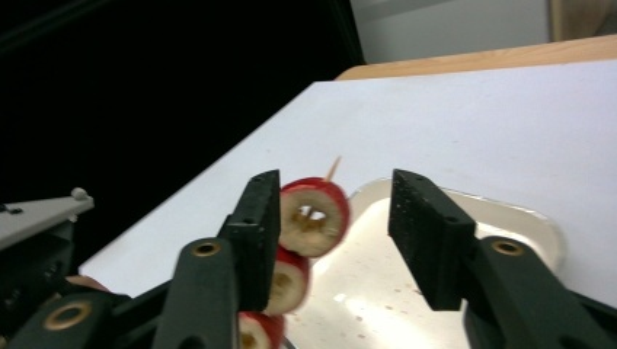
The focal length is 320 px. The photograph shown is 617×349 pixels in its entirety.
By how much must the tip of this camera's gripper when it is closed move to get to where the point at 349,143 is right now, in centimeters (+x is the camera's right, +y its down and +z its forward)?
(4.2, -4.4, 27.4)

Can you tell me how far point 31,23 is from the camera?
2.779 feet

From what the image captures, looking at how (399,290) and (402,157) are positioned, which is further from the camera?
(402,157)

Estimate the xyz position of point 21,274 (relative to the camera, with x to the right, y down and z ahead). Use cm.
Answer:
(-11.8, 4.1, 12.9)

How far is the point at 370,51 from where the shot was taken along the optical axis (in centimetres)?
172.6

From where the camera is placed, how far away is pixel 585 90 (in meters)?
0.271

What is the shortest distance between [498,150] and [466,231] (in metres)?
0.234

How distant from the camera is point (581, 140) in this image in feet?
0.766

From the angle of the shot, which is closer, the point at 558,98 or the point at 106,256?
the point at 558,98

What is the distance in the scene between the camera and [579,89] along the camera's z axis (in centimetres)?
27.6

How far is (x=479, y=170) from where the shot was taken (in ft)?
0.839

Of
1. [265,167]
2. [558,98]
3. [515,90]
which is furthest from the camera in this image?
[265,167]

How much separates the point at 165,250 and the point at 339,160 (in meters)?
0.242

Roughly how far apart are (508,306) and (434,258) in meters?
0.022

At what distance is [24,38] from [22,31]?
0.059 feet

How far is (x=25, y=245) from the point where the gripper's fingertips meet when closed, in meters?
0.134

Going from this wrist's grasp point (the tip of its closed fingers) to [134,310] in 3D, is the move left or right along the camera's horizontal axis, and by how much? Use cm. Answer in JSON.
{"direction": "left", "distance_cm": 4.0}

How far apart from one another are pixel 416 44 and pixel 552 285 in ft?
5.529

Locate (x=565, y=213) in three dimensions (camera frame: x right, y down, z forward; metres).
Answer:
(0.162, 0.024, 0.197)

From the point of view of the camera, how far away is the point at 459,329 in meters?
0.171

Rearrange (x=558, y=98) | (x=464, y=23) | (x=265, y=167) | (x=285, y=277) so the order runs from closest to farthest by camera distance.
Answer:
1. (x=285, y=277)
2. (x=558, y=98)
3. (x=265, y=167)
4. (x=464, y=23)

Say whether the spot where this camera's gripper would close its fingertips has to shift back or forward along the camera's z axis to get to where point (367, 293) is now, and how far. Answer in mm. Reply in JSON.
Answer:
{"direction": "forward", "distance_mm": 102}

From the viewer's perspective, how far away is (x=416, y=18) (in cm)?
146.0

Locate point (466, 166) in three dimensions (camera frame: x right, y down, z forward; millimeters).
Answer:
(134, -6, 266)

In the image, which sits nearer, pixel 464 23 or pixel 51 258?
pixel 51 258

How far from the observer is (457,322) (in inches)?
6.85

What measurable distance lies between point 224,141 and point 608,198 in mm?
1164
